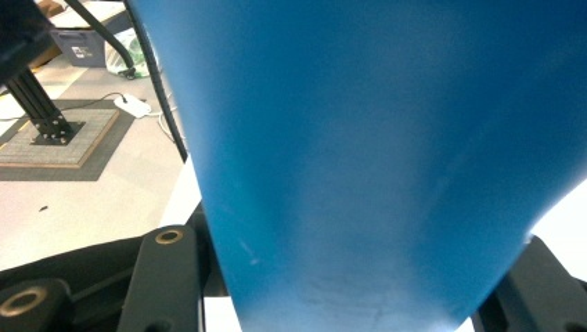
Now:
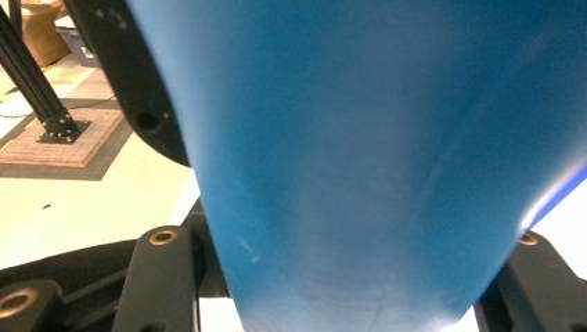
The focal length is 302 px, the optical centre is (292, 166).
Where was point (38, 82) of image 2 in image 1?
[29, 84]
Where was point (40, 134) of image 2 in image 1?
[34, 137]
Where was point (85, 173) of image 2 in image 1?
[80, 174]
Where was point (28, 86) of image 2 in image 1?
[19, 89]
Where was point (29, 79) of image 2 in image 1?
[20, 82]
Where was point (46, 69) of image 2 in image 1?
[36, 71]
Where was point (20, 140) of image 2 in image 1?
[13, 143]
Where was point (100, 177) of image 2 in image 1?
[96, 178]
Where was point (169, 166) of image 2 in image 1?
[165, 164]
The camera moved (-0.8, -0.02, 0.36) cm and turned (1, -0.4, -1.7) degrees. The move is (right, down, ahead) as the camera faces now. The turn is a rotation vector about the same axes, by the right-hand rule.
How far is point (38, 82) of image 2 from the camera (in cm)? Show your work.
Same point in image 1: (29, 84)
Lens distortion: small
With the camera's turn undone = (29, 84) rotated by (-1, 0.4, 1.7) degrees = (36, 82)
Shift in x = 36 - 38 = -2 px, too small to triangulate
Estimated depth ≈ 116.0 cm
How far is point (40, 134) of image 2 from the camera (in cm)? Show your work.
Same point in image 1: (34, 137)
Lens distortion: small
With the camera's turn undone = (34, 137) rotated by (-1, 0.4, 1.7) degrees = (39, 135)
Shift in x = 39 - 40 = -1 px, too small to triangulate
Estimated depth ≈ 129.6 cm
